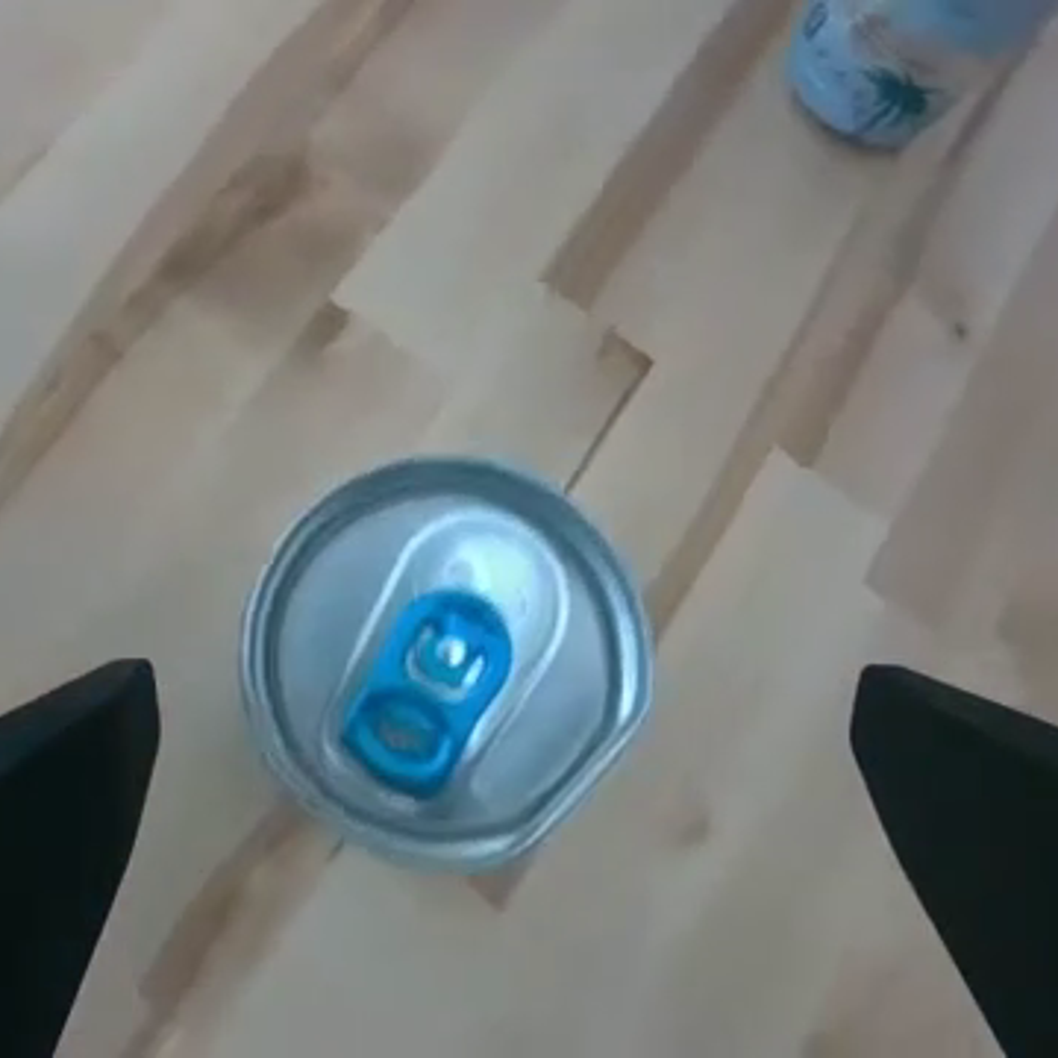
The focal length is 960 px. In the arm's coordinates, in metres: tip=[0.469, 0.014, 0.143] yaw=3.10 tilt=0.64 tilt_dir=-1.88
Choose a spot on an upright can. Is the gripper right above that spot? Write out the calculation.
Upright can: pixel (445, 659)
Going straight down, the gripper lands at: (495, 709)
Offset right in the image ≈ -0.007 m
Offset up in the image ≈ 0.006 m
Image right, in the arm's axes = (cos(yaw), sin(yaw)) = (cos(3.10), sin(3.10)) = (-0.999, 0.042)
Image up, in the arm's axes = (-sin(yaw), cos(yaw)) = (-0.042, -0.999)
Move = offset right × image right + offset up × image up = -0.007 × (-0.999, 0.042) + 0.006 × (-0.042, -0.999) = (0.007, -0.006) m
Target = tip + move = (0.469, 0.014) + (0.007, -0.006) = (0.476, 0.008) m
Distance to move = √(0.007² + (-0.006)²) = 0.009 m
Lined up (within 0.02 m)? 0.009 < 0.02, so yes
